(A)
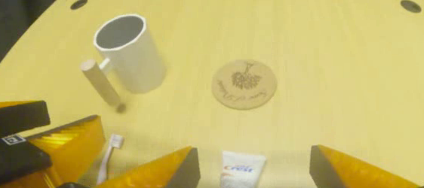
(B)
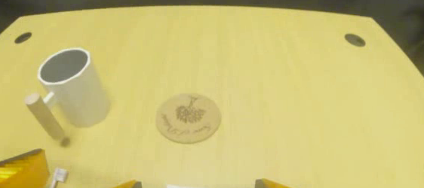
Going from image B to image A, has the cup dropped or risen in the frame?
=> risen
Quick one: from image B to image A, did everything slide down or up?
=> up
